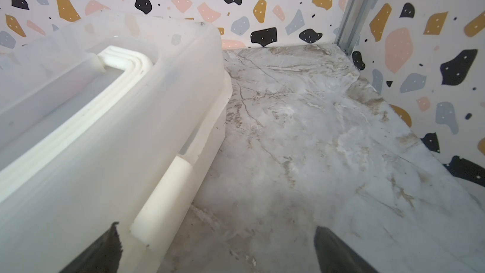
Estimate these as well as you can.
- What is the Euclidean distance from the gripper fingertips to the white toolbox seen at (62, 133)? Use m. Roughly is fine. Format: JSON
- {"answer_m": 0.09}
